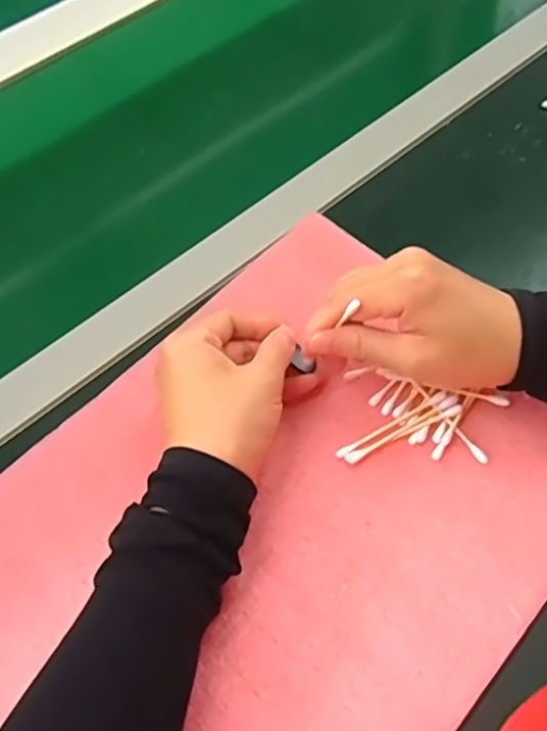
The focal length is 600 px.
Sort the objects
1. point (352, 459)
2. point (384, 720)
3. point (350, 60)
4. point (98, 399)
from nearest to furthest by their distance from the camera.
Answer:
1. point (384, 720)
2. point (352, 459)
3. point (98, 399)
4. point (350, 60)

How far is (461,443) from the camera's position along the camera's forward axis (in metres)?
0.329

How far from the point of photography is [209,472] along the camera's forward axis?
0.905 feet

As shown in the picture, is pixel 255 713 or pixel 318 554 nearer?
pixel 255 713

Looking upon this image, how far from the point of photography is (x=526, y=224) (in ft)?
1.404

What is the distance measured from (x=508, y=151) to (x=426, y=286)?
0.249 metres

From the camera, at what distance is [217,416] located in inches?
11.08

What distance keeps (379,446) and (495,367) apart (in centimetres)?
7.9

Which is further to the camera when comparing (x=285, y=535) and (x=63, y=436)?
(x=63, y=436)

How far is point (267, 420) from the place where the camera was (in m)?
0.291

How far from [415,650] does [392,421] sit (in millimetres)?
117

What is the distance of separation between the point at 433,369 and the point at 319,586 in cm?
12.4

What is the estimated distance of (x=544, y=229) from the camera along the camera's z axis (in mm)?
423

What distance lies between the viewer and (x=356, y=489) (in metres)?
0.326

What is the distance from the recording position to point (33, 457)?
0.353 meters

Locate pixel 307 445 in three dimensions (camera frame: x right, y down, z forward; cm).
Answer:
(2.0, 4.6, 34.3)

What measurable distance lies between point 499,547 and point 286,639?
0.116 m

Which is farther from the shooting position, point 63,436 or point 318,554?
point 63,436

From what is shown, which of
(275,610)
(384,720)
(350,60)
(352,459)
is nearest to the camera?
(384,720)

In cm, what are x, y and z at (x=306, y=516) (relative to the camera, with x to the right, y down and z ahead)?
(1.8, 8.1, 32.4)

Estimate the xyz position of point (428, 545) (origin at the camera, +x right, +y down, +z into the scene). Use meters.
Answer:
(0.080, 0.092, 0.308)

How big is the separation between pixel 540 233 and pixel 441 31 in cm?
81.0

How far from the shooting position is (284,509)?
0.327 metres
